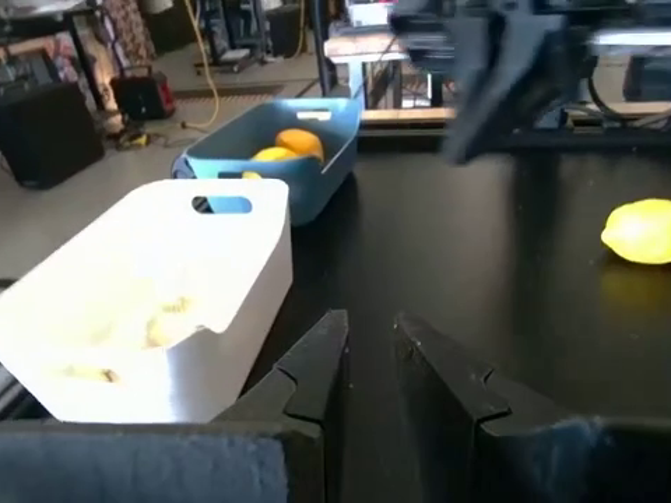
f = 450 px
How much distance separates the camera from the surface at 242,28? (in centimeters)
487.9 cm
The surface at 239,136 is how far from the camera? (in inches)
21.4 in
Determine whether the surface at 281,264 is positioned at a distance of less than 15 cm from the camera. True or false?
false
